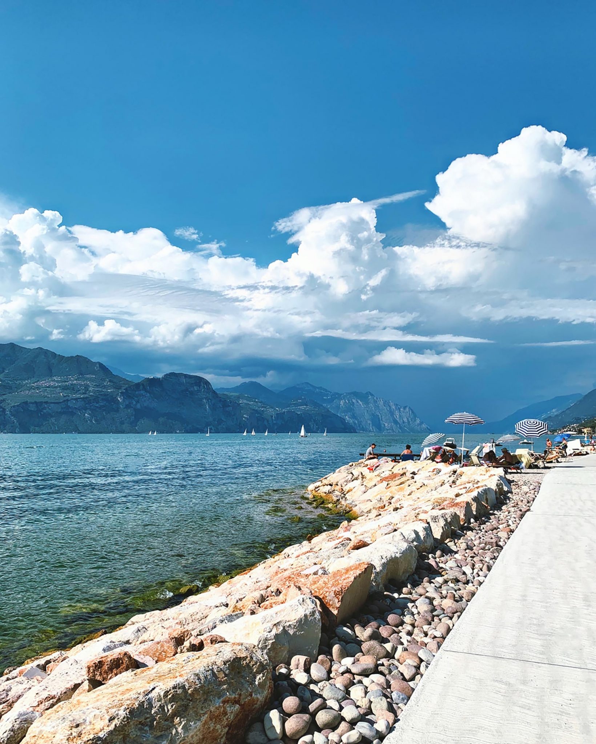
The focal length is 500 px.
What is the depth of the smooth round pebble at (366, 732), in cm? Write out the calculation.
Edge pixels: (359, 721), (376, 739)
Real size ~ 17.3 cm
Size in pixels = sqrt((376 - 359)**2 + (739 - 721)**2) = 25 px
Depth = focal length * real size / size in pixels = 500 * 17.3 / 25 = 346.0 cm
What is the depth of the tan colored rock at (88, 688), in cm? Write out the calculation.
Edge pixels: (71, 696), (98, 681)
Real size ~ 23.4 cm
Size in pixels = sqrt((98 - 71)**2 + (696 - 681)**2) = 31 px
Depth = focal length * real size / size in pixels = 500 * 23.4 / 31 = 377.4 cm
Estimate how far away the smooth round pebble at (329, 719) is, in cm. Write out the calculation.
Edge pixels: (314, 719), (341, 719)
Real size ~ 19.3 cm
Size in pixels = 341 - 314 = 27 px
Depth = focal length * real size / size in pixels = 500 * 19.3 / 27 = 357.4 cm
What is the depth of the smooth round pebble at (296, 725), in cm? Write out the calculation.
Edge pixels: (284, 724), (310, 724)
Real size ~ 18.3 cm
Size in pixels = 310 - 284 = 26 px
Depth = focal length * real size / size in pixels = 500 * 18.3 / 26 = 351.9 cm
